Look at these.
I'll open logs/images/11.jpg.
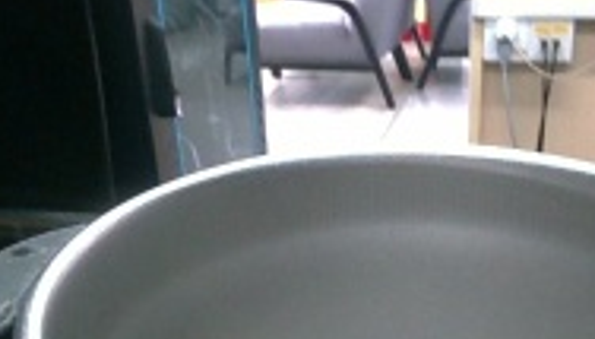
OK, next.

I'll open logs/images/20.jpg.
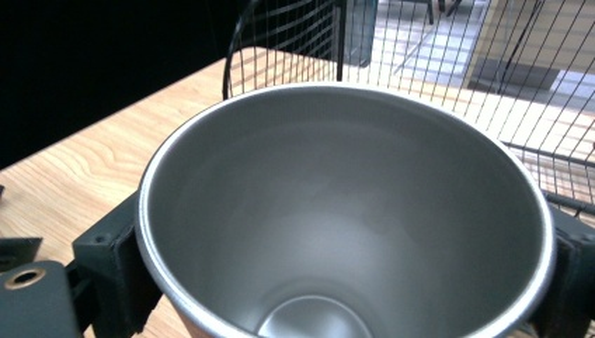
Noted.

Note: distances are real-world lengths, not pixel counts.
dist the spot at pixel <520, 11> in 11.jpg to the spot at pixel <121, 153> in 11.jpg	0.81 m
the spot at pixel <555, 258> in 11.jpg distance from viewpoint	0.12 m
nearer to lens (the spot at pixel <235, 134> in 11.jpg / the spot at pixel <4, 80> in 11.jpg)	the spot at pixel <4, 80> in 11.jpg
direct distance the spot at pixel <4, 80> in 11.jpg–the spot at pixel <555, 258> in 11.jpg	1.33 m
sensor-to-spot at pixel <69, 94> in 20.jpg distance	0.93 m
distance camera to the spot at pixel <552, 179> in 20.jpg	0.28 m
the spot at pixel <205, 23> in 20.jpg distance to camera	1.28 m
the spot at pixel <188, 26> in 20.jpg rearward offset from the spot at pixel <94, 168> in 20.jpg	0.91 m
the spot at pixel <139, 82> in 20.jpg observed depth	1.12 m
